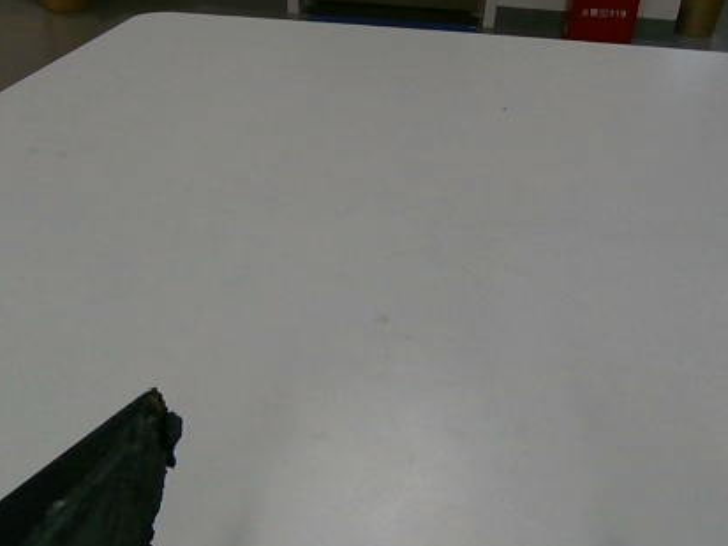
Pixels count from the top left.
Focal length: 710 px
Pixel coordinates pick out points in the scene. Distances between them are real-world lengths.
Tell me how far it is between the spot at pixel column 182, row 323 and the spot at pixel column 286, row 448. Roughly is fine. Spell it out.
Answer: seventy-six millimetres
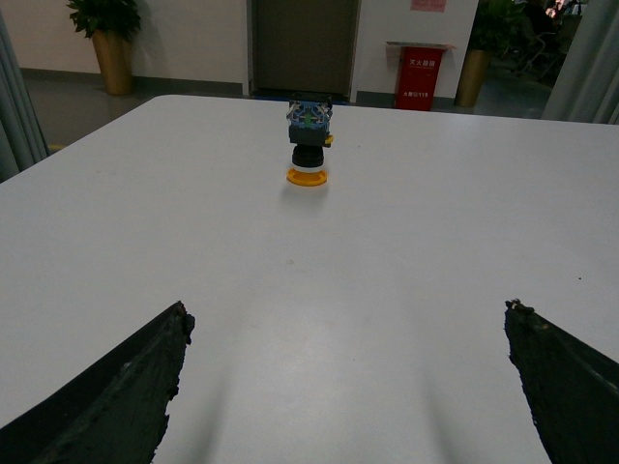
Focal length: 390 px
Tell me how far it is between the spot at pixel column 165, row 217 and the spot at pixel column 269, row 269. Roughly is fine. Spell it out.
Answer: one hundred eleven millimetres
